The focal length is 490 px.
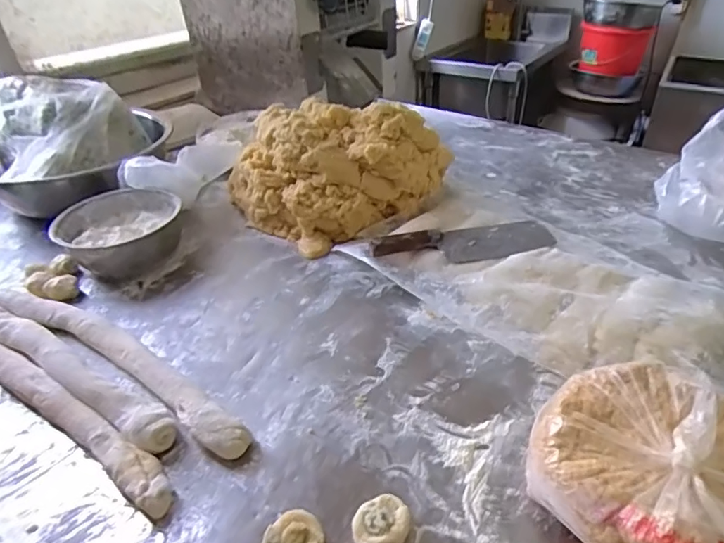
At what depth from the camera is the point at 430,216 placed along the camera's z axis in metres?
0.825

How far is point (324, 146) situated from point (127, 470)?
0.551 metres

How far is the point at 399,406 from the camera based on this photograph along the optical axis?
588mm

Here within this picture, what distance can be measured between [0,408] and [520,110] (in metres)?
2.019

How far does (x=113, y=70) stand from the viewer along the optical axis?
1302mm

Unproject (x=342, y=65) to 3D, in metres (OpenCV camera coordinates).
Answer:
(-0.051, -0.568, 1.366)

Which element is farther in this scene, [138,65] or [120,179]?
[138,65]

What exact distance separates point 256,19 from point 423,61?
4.001 feet

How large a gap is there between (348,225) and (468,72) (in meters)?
1.818

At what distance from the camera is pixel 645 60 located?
2.104 metres

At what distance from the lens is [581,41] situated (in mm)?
2138

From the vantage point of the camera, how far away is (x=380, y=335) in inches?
26.83

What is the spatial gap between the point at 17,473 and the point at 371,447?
0.384m

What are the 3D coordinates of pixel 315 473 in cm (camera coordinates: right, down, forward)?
(-4.8, 21.5, 53.0)

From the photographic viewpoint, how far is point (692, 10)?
205.4 cm

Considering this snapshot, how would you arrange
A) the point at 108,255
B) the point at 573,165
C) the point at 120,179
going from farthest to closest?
the point at 573,165 > the point at 120,179 > the point at 108,255

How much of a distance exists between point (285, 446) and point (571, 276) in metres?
0.456

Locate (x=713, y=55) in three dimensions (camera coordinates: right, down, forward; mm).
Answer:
(1597, -980, 2102)

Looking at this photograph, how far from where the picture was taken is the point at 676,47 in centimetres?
214.5

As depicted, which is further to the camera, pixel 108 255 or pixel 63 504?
pixel 108 255

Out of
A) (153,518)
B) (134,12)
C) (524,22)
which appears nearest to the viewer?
(153,518)

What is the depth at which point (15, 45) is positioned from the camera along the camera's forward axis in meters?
1.123

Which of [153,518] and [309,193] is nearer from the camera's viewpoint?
[153,518]
